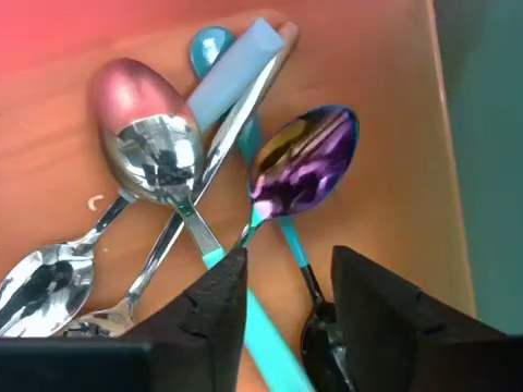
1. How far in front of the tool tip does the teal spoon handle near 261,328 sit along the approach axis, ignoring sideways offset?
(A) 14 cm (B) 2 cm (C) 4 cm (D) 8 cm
C
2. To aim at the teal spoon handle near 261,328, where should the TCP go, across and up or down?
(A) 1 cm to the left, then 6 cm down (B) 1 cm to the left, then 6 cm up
A
